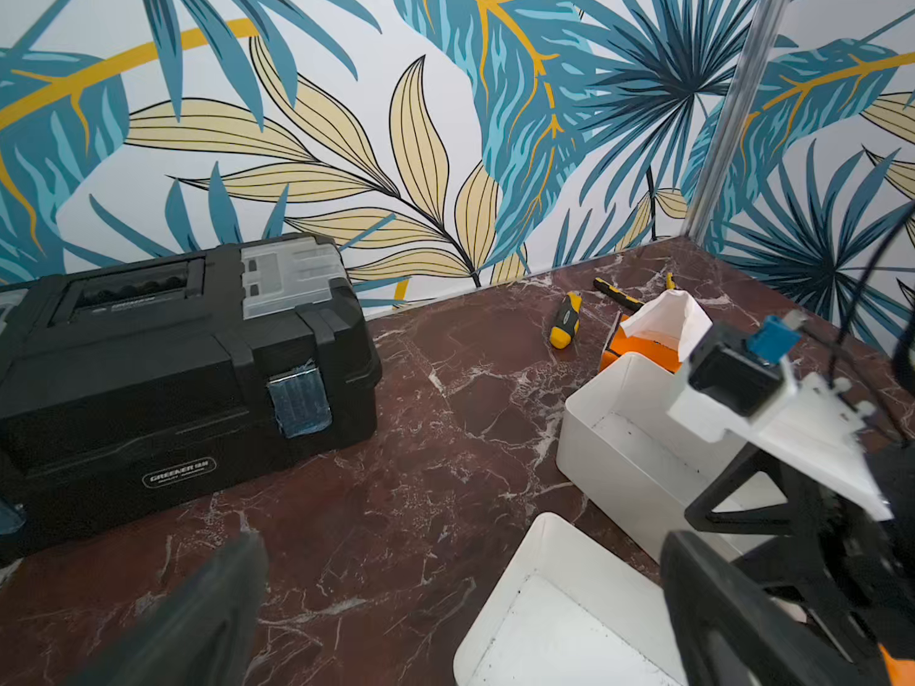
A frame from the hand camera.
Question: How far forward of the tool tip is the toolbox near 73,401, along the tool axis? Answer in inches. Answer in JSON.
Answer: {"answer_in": 7.7}

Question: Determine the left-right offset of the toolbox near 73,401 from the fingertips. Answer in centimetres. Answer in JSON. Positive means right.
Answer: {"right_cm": -30.2}

